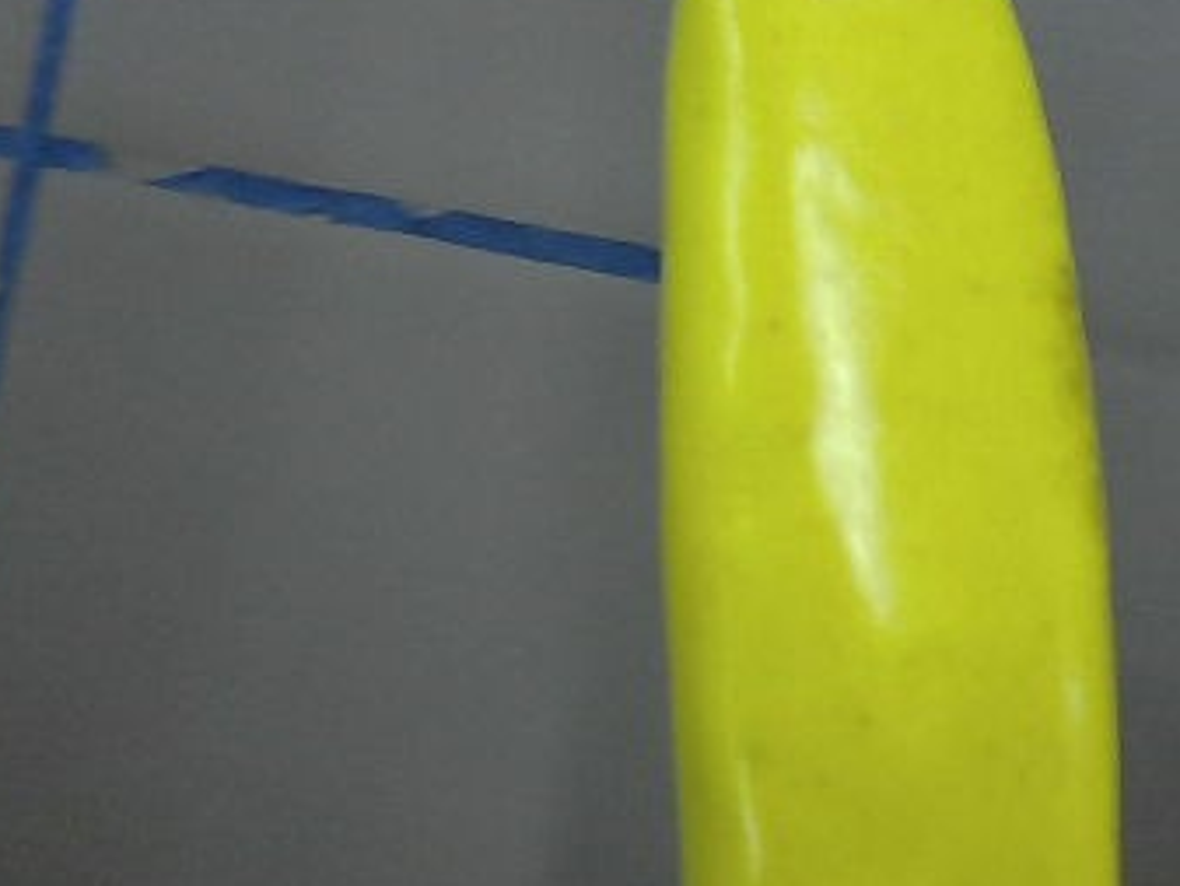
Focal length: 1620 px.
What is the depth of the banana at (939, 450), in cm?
14.6
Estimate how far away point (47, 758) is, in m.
0.486
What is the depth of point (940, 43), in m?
0.157
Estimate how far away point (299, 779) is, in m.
0.469
